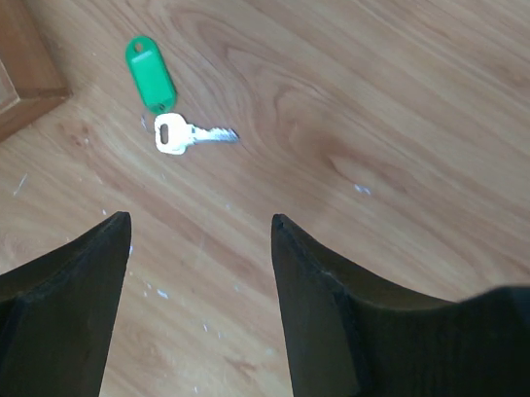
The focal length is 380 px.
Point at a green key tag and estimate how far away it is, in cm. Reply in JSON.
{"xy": [144, 58], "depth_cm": 22.8}
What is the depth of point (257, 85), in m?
0.217
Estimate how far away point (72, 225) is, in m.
0.274
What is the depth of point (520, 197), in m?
0.195
